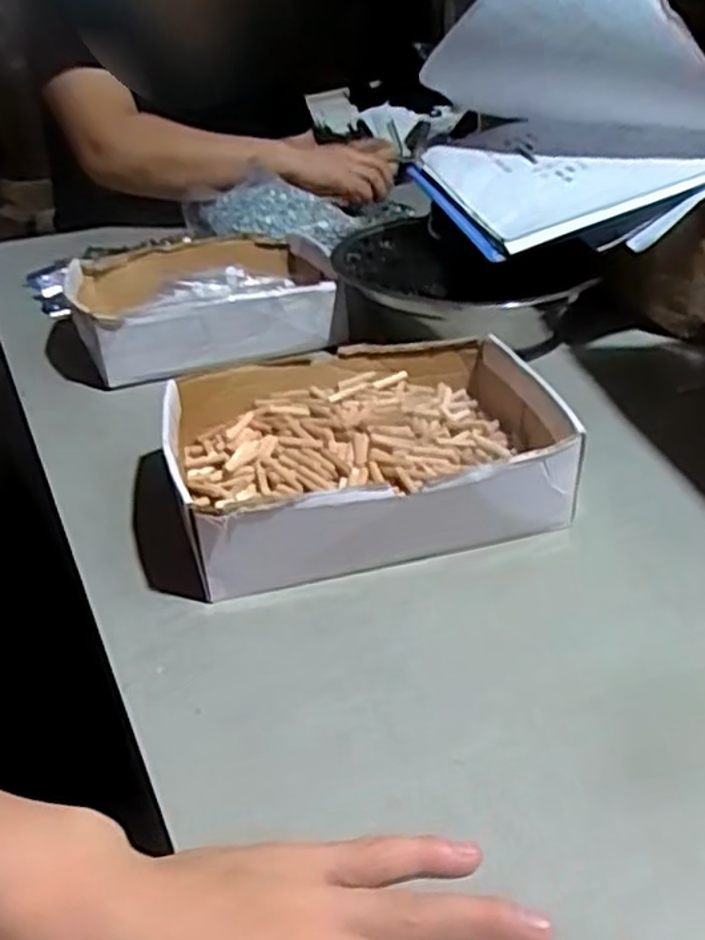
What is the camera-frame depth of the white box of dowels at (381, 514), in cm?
54.9
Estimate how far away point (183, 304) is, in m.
0.759
